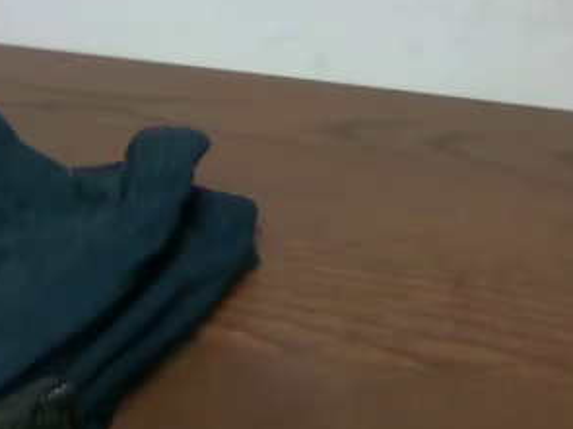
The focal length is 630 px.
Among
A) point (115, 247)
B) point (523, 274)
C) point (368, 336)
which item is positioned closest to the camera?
point (115, 247)

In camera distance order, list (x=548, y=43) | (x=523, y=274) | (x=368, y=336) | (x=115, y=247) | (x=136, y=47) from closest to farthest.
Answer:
(x=115, y=247)
(x=368, y=336)
(x=523, y=274)
(x=548, y=43)
(x=136, y=47)

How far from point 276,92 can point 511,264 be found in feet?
0.96

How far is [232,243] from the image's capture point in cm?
35.6

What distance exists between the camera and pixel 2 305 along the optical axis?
10.63 inches

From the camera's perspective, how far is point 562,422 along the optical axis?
29.0 centimetres

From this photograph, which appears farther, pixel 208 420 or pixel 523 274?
pixel 523 274

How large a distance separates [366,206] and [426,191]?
0.169 feet

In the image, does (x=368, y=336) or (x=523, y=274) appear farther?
(x=523, y=274)

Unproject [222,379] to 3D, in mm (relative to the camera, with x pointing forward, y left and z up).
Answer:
(313, 29, -79)

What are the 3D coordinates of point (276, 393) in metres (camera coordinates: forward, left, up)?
(0.306, 0.003, -0.084)

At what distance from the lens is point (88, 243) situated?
0.30 metres

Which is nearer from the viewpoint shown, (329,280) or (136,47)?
(329,280)

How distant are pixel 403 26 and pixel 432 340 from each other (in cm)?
34.2

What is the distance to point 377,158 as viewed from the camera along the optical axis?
49.6 centimetres

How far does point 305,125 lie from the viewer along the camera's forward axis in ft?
1.77

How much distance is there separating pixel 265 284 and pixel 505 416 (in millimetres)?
150

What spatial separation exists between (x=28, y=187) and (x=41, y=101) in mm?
188

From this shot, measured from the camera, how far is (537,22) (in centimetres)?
54.7

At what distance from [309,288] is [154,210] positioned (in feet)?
0.34

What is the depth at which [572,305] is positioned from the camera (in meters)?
0.36

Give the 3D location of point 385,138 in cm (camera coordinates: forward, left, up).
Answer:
(52.5, -8.4, 6.4)

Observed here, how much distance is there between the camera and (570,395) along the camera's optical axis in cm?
30.4
